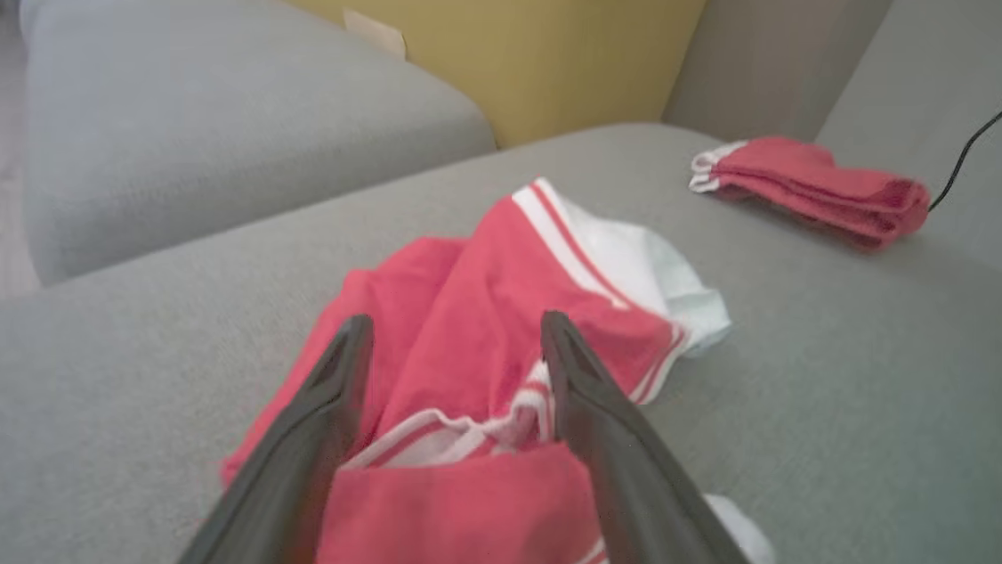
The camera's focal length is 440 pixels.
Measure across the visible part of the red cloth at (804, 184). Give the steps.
Physical size ≈ 19.1 cm
Edge pixels: (708, 151), (920, 225)
Apparent size = √((920 − 708)² + (225 − 151)²) = 225 px
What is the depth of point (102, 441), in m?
0.169
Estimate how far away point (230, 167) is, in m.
0.442
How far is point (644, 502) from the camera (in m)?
0.061
